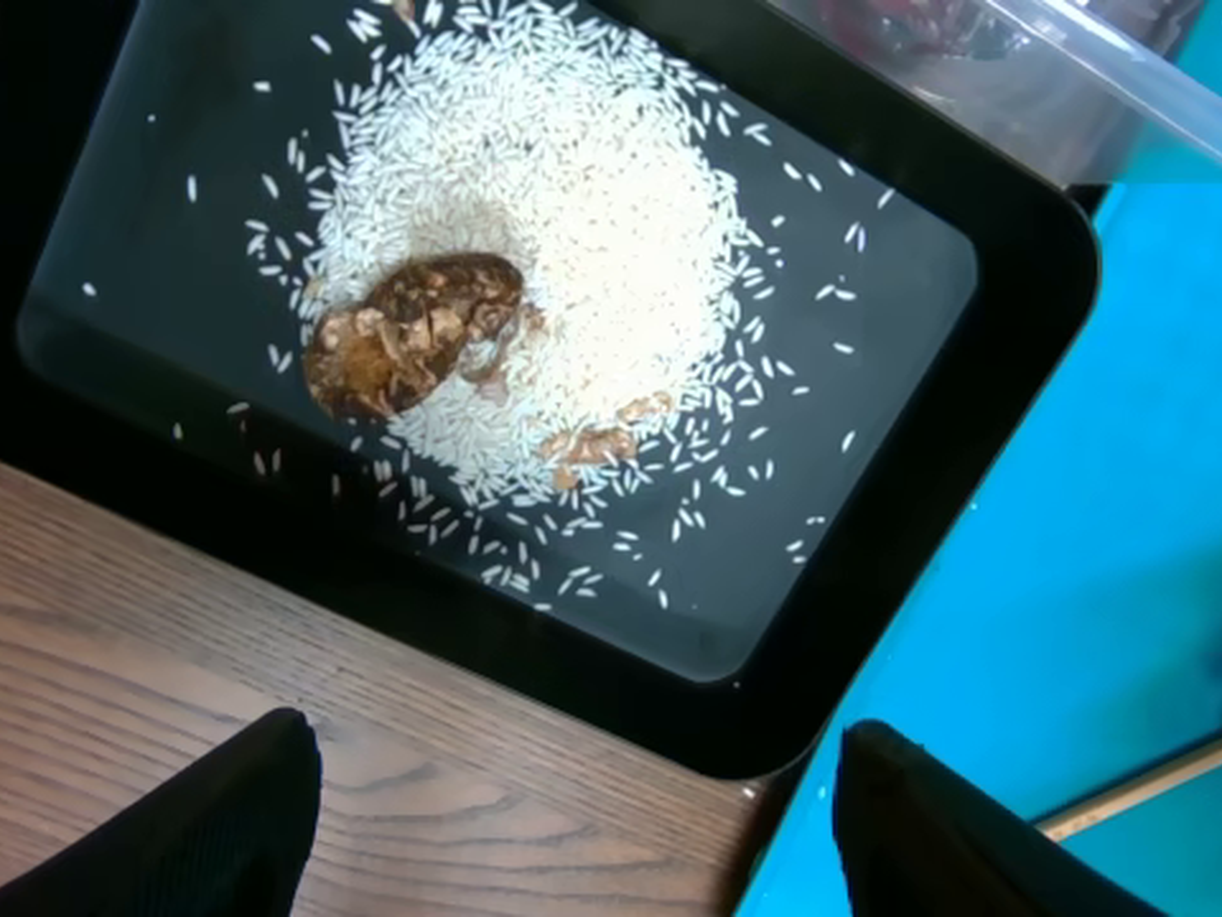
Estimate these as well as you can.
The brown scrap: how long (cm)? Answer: 6.7
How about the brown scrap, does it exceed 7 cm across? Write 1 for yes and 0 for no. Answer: 0
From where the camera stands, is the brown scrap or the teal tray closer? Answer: brown scrap
